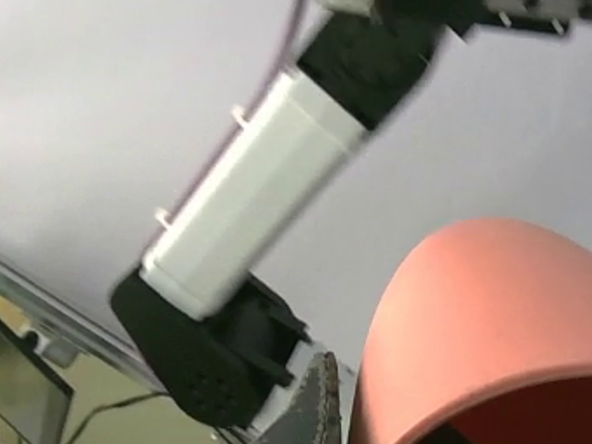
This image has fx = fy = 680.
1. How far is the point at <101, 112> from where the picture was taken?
31.2 inches
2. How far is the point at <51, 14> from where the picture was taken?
30.5 inches
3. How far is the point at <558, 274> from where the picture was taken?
4.6 inches
